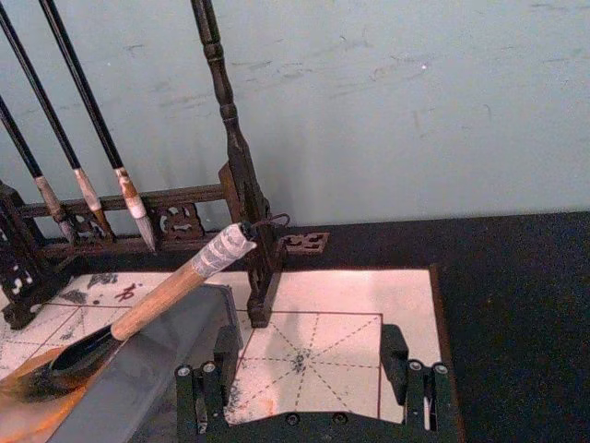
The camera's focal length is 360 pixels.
please estimate depth for the point at (107, 90)
Report lengths in cm. Roughly is fine. Just the number.

40

please estimate depth for the point at (534, 53)
Report lengths in cm. Roughly is fine. Just the number.

29

please estimate depth for the point at (218, 279)
Report lengths in cm. Roughly is fine. Just the number.

36

please estimate depth for the point at (289, 242)
Report lengths in cm. Roughly is fine. Just the number.

39

